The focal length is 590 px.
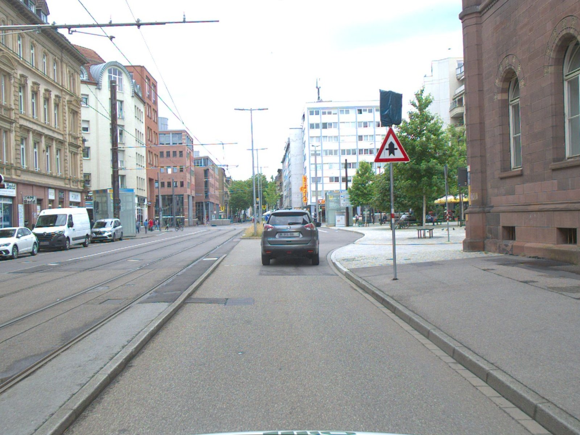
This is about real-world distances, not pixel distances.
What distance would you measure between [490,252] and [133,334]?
12.9 meters

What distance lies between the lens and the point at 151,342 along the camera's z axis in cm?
713

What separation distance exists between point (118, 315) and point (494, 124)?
1302 cm

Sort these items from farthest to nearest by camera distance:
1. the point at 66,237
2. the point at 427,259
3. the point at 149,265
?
the point at 66,237 → the point at 149,265 → the point at 427,259

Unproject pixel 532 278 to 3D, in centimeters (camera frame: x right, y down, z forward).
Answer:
(438, 106, 1067)

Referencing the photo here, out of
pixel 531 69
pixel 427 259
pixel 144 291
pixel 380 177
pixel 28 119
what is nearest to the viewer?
pixel 144 291

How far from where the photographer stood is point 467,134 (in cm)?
1880

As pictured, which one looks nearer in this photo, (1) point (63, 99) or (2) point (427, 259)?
(2) point (427, 259)

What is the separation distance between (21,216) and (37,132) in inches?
259

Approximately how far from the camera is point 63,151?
157ft

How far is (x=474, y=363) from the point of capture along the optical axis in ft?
19.7

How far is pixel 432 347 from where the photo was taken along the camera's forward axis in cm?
704

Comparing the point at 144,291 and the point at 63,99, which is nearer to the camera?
the point at 144,291

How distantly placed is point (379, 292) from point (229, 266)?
7927 mm

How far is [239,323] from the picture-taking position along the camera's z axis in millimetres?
8431

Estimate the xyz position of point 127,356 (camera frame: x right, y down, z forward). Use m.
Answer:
(-1.72, 1.40, 6.17)

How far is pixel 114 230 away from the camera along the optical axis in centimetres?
4519

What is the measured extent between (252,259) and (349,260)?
3736mm

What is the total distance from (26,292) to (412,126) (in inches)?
939

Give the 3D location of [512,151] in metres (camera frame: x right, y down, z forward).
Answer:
(6.54, -1.85, 17.31)

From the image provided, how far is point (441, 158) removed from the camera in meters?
32.2

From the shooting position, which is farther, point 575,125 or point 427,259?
point 427,259

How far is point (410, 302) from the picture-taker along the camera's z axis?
970 centimetres
